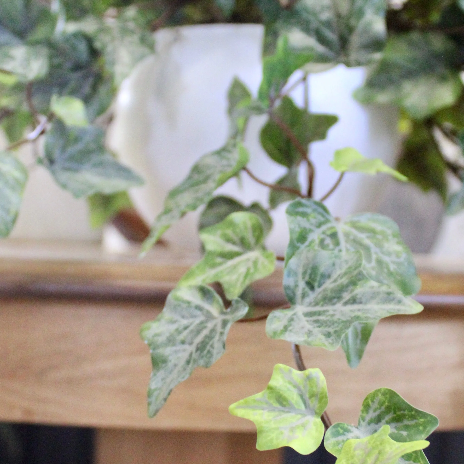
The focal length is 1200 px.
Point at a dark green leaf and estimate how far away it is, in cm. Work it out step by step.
Position in the image: (187, 337)
Edges: (149, 415), (216, 293)
Span in the image = √((216 − 149)² + (415 − 293)²) = 139 px
Actual span ≈ 6.5 cm
Depth = focal length × actual span ÷ span in the image = 1200 × 6.5 ÷ 139 = 56.1 cm
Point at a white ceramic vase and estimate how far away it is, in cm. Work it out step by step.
Position in the image: (200, 127)
Edges: (121, 91), (437, 199)
Span in the image = √((437 − 121)² + (199 − 91)²) = 334 px
Actual span ≈ 22.3 cm
Depth = focal length × actual span ÷ span in the image = 1200 × 22.3 ÷ 334 = 80.1 cm
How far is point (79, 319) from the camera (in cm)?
63.4
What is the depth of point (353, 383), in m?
0.640
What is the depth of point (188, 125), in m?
0.789
